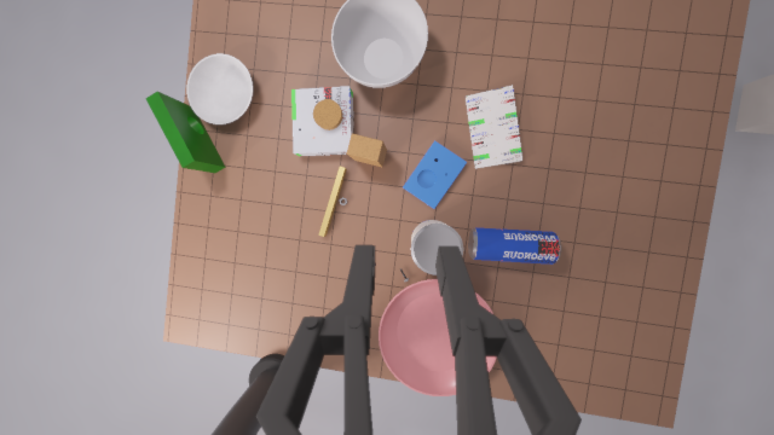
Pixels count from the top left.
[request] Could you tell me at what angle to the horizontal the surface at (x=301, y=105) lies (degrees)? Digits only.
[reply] 0
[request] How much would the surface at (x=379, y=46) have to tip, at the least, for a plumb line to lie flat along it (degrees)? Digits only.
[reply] 89
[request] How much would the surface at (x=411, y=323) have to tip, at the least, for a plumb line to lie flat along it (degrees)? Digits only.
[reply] 90
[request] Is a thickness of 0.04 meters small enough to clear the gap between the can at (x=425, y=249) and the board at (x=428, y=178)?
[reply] no
